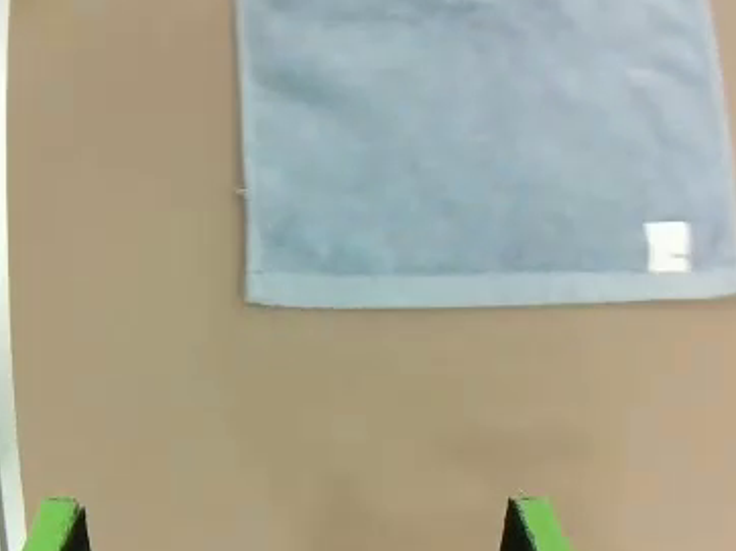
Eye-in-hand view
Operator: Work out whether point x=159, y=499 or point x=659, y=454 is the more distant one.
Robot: point x=659, y=454
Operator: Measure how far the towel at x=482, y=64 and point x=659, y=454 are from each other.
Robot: roughly 275 mm
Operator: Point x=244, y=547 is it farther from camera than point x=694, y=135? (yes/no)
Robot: no
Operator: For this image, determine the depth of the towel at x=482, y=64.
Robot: roughly 434 mm
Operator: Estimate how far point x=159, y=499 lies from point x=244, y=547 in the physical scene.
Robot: roughly 57 mm
